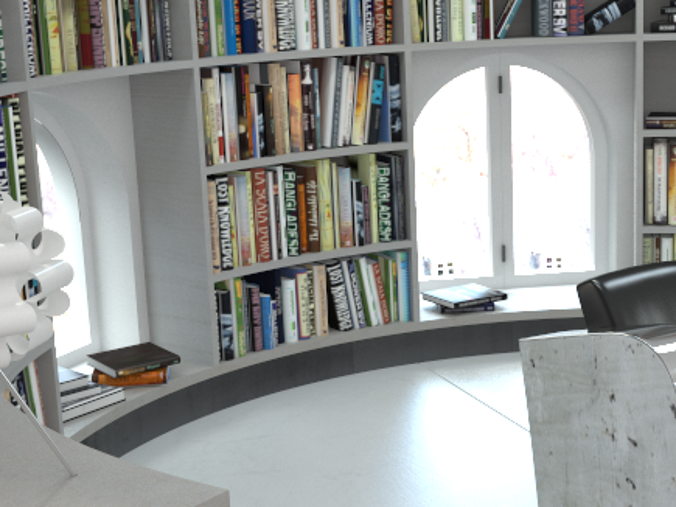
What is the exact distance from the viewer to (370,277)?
18.0 ft

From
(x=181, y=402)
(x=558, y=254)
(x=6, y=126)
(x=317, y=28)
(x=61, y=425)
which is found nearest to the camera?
(x=6, y=126)

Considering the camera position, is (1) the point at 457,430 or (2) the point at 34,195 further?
(1) the point at 457,430

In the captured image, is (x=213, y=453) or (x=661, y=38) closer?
(x=213, y=453)

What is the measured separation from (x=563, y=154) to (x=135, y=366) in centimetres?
2861

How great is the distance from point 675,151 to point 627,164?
15.6 inches

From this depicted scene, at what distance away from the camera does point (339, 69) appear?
17.3 feet

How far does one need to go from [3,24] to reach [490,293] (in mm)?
2482

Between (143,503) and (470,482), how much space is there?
6.84 ft

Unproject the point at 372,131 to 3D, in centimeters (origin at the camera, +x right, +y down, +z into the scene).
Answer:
(13, -48, 539)

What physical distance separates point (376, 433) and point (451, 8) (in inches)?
69.1

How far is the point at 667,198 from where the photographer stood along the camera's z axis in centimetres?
573

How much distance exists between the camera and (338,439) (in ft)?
15.5

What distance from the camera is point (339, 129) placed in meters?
5.35

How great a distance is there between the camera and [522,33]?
575 cm

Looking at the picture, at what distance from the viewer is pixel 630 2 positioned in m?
5.45

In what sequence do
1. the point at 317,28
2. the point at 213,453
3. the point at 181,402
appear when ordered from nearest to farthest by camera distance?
the point at 213,453 < the point at 181,402 < the point at 317,28

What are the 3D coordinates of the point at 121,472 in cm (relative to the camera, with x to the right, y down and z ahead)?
(-38, 39, 247)

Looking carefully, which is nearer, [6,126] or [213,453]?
[6,126]

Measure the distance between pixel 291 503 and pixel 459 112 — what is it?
28.3 m

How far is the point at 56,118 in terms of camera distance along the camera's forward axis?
5006 millimetres

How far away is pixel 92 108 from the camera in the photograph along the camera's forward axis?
4953 millimetres

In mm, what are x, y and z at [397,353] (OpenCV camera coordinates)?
(240, 406, 5558)
